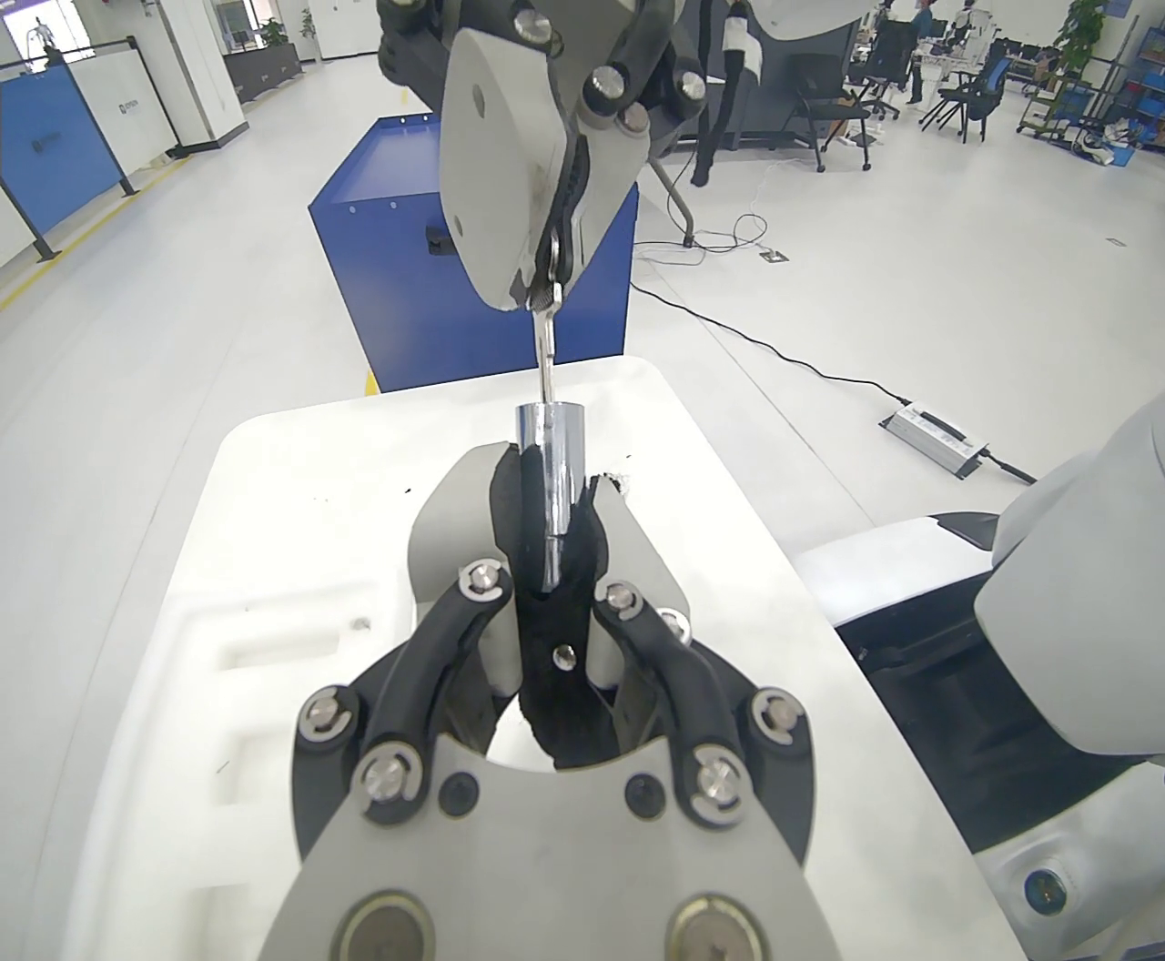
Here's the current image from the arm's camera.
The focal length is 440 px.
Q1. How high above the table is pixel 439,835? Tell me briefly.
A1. Pixel 439,835 is 12 inches above the table.

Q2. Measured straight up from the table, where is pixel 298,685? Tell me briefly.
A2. Pixel 298,685 is 1 inch above the table.

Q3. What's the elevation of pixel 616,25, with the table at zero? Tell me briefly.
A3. Measured up from the table, pixel 616,25 is at 14 inches.

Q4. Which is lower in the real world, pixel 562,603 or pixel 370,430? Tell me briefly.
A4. The one that's lower is pixel 370,430.

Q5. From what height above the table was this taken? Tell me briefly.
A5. The lens's height over the table is 14 inches.

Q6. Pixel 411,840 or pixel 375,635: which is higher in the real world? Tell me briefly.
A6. Of pixel 411,840 and pixel 375,635, pixel 411,840 is higher.

